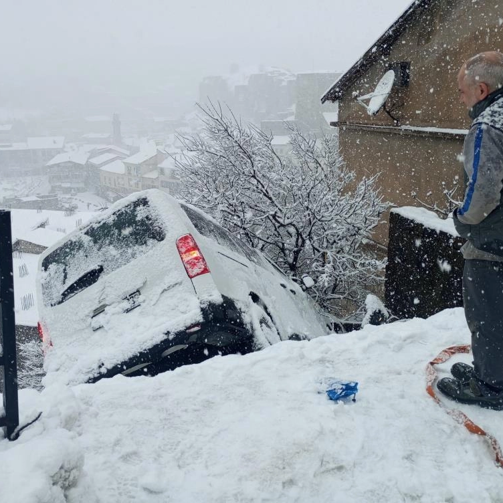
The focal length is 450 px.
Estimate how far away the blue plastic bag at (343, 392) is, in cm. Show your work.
Opposite edges: (325, 391), (357, 391)
Real size ≈ 19.6 cm
Size in pixels = 357 - 325 = 32 px
Distance from the camera = focal length * real size / size in pixels = 450 * 19.6 / 32 = 275.6 cm
